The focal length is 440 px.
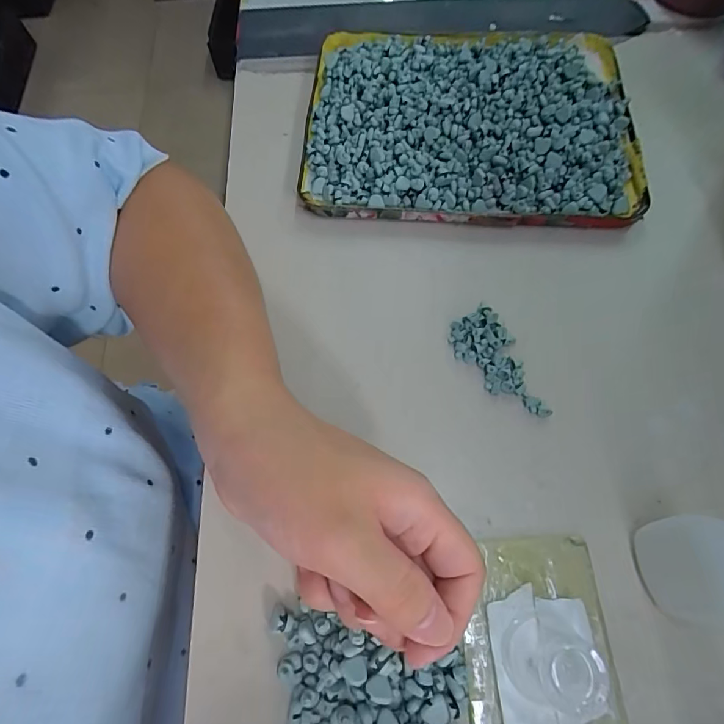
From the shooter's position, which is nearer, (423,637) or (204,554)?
(423,637)

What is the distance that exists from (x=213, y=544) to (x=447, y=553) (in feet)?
0.415

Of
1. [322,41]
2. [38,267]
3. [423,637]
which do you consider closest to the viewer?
[423,637]

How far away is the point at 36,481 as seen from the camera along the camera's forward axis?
201mm

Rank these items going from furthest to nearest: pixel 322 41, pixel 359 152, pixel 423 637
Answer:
pixel 322 41
pixel 359 152
pixel 423 637

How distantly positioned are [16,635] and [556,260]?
0.362 meters

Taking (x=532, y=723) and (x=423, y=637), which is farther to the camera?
(x=532, y=723)

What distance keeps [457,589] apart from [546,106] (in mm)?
343

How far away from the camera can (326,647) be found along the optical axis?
8.34 inches

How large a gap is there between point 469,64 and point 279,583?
15.98 inches

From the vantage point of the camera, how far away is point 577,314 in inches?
11.62

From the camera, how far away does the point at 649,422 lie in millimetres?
261

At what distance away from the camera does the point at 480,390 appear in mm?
268

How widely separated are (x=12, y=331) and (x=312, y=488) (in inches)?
6.51

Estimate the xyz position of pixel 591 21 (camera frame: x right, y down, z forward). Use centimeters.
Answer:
(23.7, -35.2, 45.5)

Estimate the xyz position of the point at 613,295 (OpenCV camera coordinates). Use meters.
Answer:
(0.169, -0.045, 0.296)

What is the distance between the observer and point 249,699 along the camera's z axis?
0.211 m

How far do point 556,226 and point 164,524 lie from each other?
12.79 inches

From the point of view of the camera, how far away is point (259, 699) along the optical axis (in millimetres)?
211

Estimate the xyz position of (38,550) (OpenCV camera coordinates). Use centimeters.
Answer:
(-14.6, 8.5, 19.9)

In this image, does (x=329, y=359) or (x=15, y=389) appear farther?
(x=329, y=359)

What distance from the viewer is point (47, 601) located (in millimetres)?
202

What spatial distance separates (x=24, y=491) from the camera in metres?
0.196
